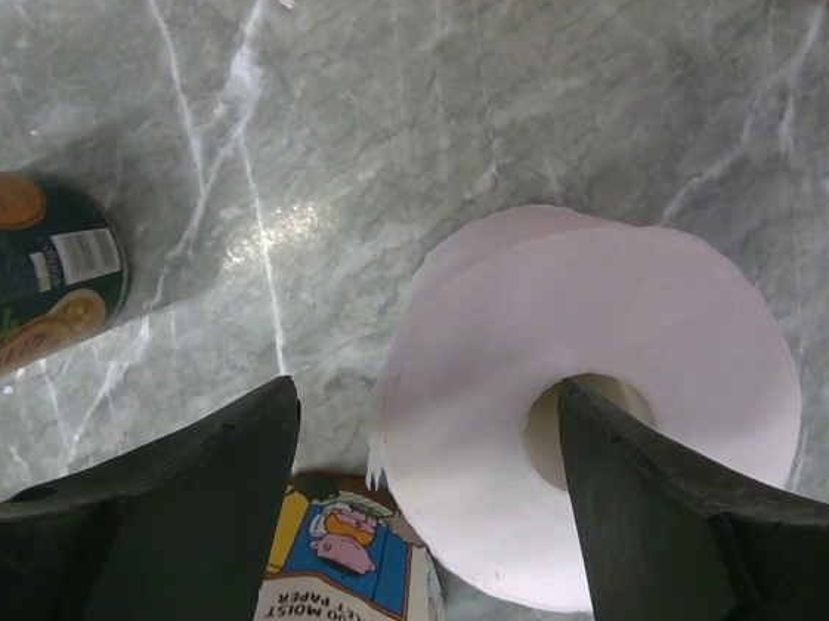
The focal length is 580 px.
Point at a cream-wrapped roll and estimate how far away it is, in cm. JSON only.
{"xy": [535, 296], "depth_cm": 14.2}
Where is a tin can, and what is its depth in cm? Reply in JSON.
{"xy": [46, 274], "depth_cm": 19.1}
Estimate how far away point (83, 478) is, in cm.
8.5
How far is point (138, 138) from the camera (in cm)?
23.2
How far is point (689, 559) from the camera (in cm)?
6.8
